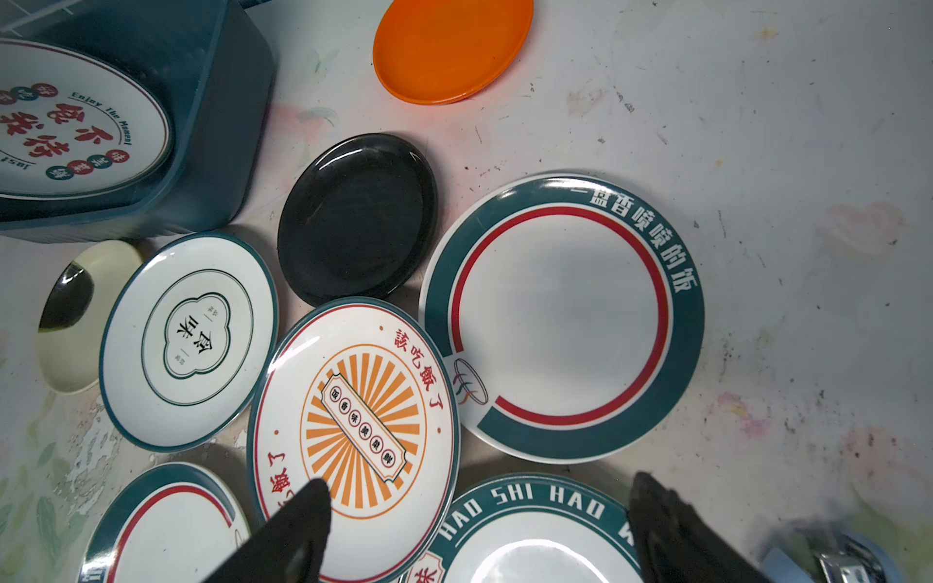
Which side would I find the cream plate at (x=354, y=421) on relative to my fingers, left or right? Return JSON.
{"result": "left"}

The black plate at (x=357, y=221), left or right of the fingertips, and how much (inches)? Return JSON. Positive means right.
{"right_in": -3.9}

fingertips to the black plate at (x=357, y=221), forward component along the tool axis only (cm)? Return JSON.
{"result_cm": 22.8}

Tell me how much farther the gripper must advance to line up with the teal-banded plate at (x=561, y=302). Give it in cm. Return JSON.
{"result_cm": 14.4}

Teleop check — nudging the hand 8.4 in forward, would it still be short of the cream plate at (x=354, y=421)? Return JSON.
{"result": false}

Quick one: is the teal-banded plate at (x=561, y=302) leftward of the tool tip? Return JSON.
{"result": false}

